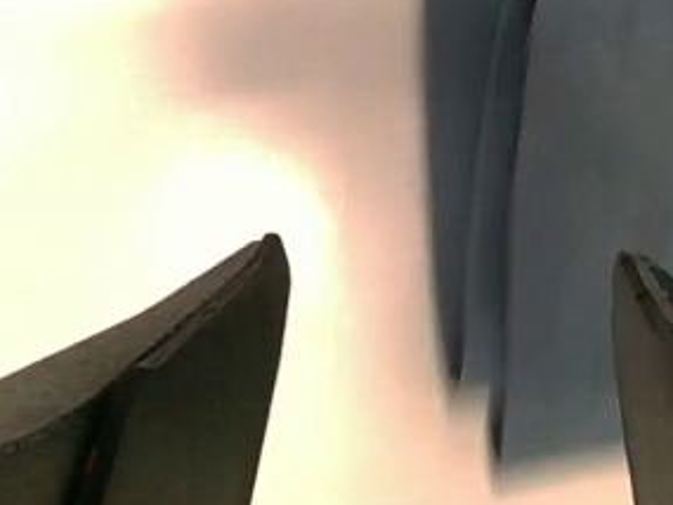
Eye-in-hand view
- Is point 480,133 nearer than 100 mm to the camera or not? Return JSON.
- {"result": false}
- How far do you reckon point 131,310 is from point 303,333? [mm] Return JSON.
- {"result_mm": 44}
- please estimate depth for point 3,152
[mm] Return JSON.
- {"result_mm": 228}
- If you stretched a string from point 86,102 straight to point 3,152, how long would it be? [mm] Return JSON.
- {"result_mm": 23}
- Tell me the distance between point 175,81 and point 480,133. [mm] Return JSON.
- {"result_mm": 73}
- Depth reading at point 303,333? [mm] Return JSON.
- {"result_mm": 251}
